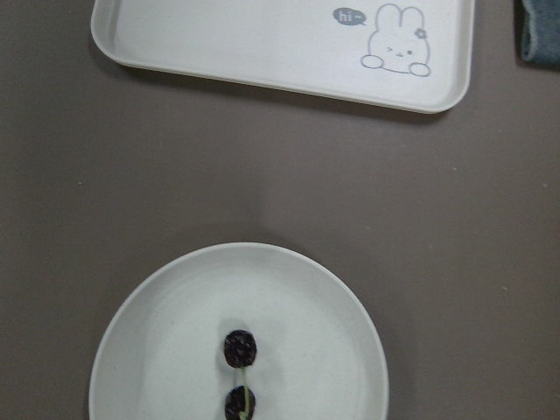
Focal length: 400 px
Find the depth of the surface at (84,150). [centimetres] 31.0
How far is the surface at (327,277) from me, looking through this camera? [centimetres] 28.2
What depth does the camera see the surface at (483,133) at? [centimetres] 33.8
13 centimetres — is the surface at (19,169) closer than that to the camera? No.
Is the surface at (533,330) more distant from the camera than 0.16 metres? Yes.
